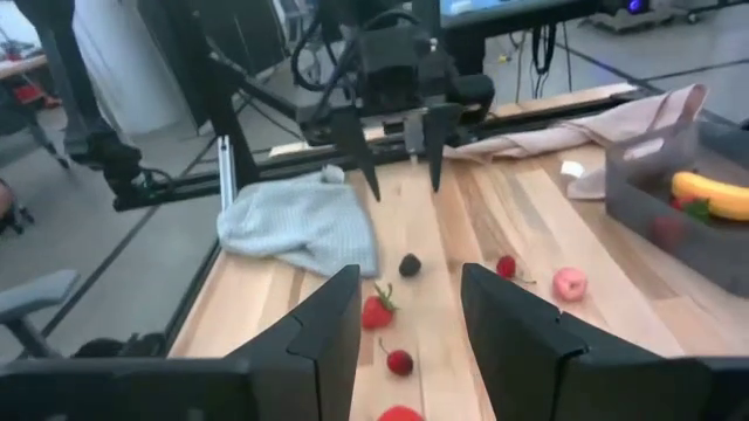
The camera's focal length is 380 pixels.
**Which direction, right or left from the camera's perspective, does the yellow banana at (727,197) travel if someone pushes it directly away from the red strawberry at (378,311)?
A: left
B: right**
B

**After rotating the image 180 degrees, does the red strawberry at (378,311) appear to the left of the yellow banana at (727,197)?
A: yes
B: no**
B

